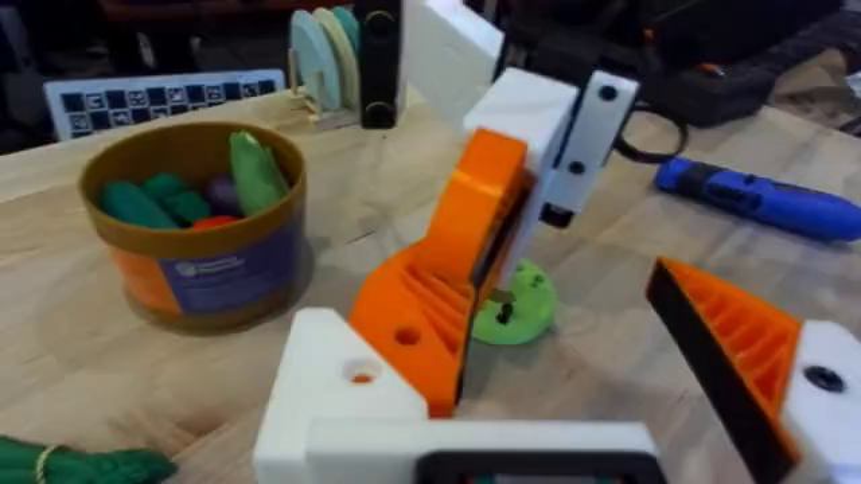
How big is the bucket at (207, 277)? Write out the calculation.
True size ≈ 15.8 cm
Edges: (193, 123), (193, 330)
Size in pixels = 330 - 123 = 207 px
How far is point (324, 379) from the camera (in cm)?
15.3
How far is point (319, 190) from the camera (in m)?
0.493
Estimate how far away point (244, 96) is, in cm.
151.6
